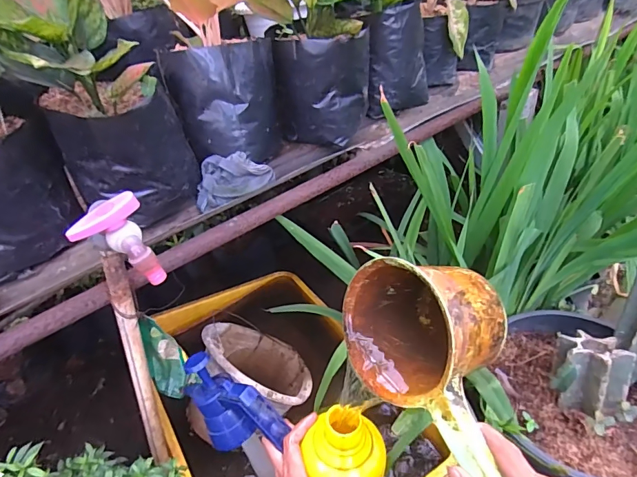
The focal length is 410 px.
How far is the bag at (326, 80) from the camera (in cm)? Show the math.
Edge pixels: (321, 38), (321, 146)
Physical size ≈ 17.4 cm
Size in the image = 146 − 38 = 108 px
Depth = focal length × physical size / size in the image = 410 × 17.4 / 108 = 66.1 cm
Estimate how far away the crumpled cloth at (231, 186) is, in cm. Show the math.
Edge pixels: (196, 204), (272, 169)
Physical size ≈ 11.8 cm
Size in the image = √((272 − 196)² + (204 − 169)²) = 84 px
Depth = focal length × physical size / size in the image = 410 × 11.8 / 84 = 57.6 cm
